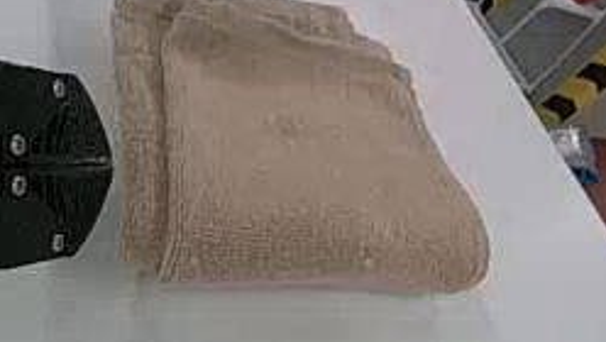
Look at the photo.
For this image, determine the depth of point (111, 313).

Depth: 22.4 centimeters.

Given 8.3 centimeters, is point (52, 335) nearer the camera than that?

no

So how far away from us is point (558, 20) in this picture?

I'd estimate 216.3 centimeters.

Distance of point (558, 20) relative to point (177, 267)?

Roughly 232.2 centimeters in a straight line.

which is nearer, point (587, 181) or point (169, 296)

Pretty sure it's point (169, 296).

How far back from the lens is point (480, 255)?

Depth: 29.1 centimeters.

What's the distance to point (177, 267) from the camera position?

22.0 centimeters, roughly.

